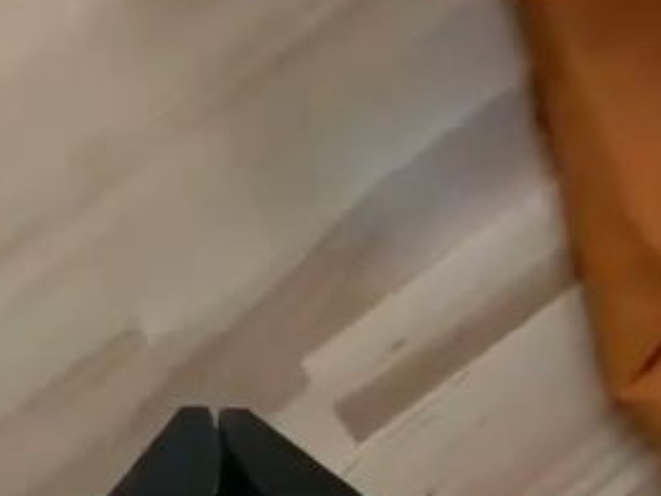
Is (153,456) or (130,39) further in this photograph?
(130,39)

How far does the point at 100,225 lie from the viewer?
0.349 meters

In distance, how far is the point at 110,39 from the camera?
0.357 meters

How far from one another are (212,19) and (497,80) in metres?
0.129

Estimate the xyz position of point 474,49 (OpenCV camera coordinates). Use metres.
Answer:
(0.061, -0.087, 0.393)

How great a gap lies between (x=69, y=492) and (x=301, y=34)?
0.740 feet

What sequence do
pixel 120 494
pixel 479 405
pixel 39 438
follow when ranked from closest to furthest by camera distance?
1. pixel 120 494
2. pixel 39 438
3. pixel 479 405

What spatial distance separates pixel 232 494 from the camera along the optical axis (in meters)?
0.084

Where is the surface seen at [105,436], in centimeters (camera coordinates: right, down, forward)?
(-9.7, 8.2, 34.3)

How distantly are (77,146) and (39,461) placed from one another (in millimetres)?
139

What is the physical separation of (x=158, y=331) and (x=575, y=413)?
18.9cm

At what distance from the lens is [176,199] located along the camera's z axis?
35.8 centimetres

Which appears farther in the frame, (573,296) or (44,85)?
(573,296)

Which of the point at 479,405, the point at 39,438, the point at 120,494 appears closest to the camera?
the point at 120,494

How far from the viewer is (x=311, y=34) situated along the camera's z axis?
377mm

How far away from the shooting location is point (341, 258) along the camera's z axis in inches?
14.67

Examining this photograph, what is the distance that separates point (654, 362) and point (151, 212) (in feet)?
0.735

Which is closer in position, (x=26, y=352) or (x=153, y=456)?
(x=153, y=456)

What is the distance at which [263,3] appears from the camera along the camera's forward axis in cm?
37.3

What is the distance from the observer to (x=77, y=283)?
34.5cm

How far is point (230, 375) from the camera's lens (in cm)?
35.7

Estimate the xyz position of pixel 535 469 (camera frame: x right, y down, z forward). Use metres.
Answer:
(0.088, 0.099, 0.385)

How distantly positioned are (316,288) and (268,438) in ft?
0.899
